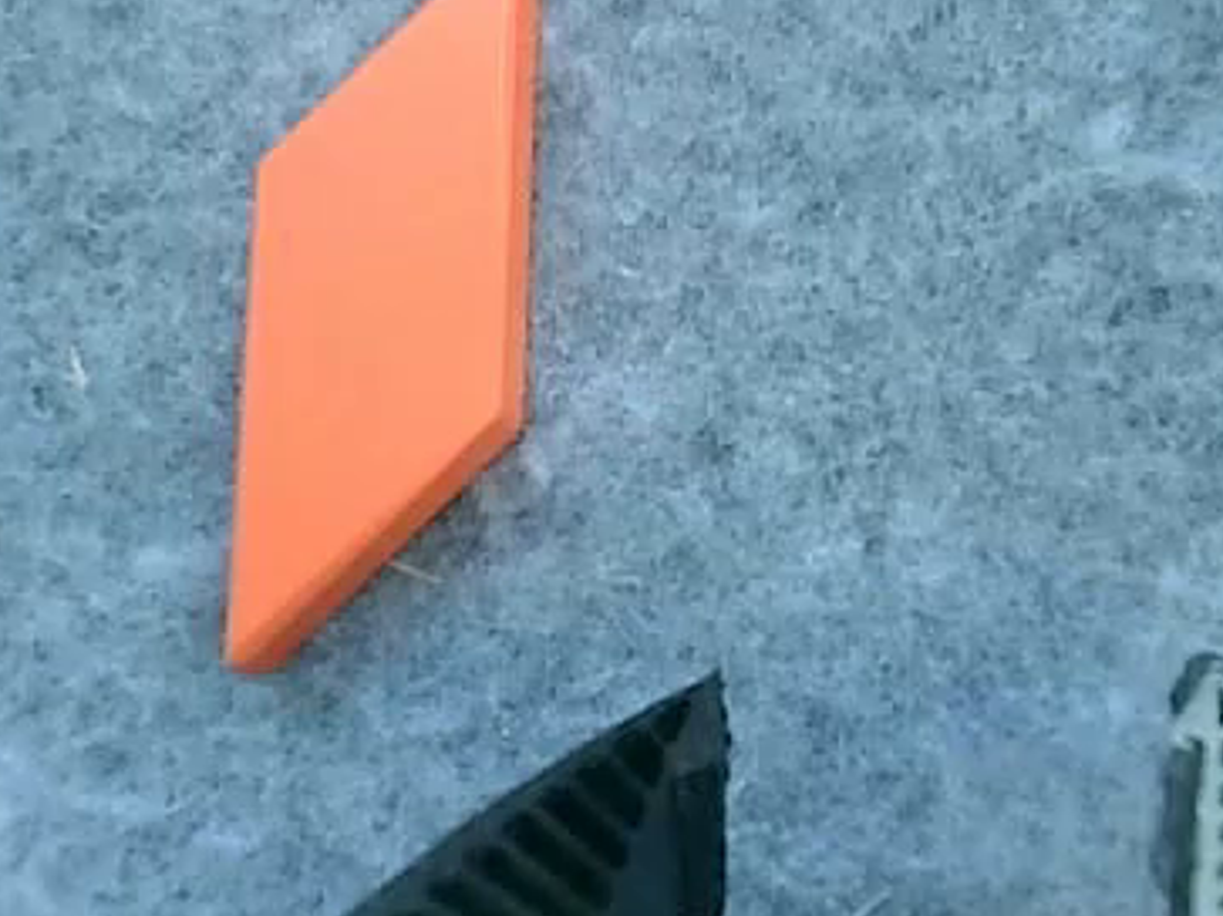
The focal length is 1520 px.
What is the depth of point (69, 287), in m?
0.153
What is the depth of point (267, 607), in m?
0.137
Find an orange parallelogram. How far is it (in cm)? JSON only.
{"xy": [392, 203], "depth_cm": 14.1}
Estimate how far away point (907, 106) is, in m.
0.145
